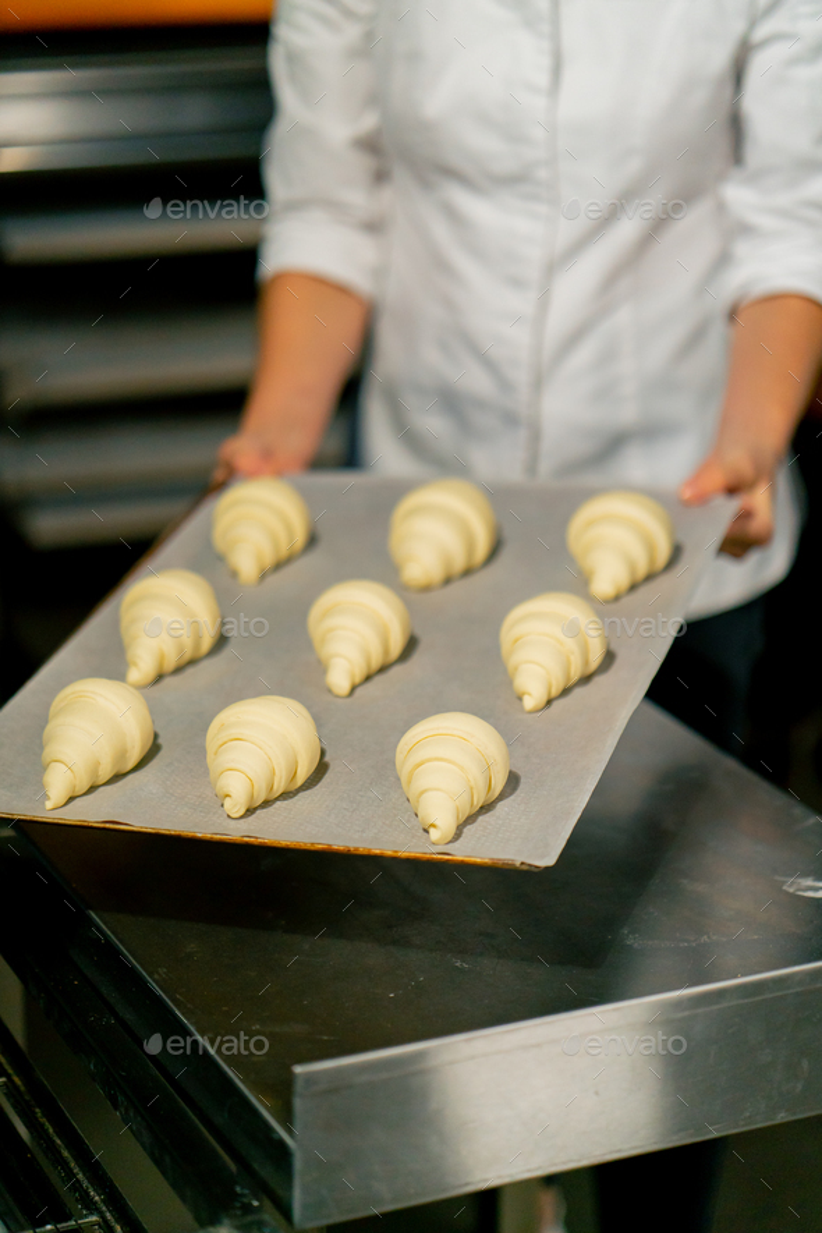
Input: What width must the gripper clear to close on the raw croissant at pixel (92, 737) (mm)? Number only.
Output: 69
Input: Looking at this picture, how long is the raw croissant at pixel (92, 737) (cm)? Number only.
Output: 10.0
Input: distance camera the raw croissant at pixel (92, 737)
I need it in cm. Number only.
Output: 118.6
